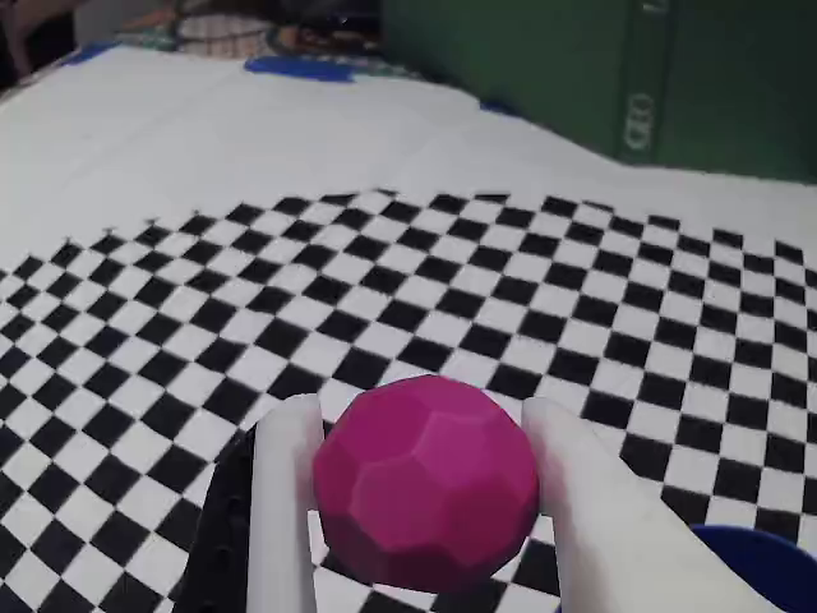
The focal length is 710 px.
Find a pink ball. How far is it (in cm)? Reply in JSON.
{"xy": [427, 482], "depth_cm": 9.4}
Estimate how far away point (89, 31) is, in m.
1.31
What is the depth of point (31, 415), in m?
0.25
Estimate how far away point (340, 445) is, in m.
0.10
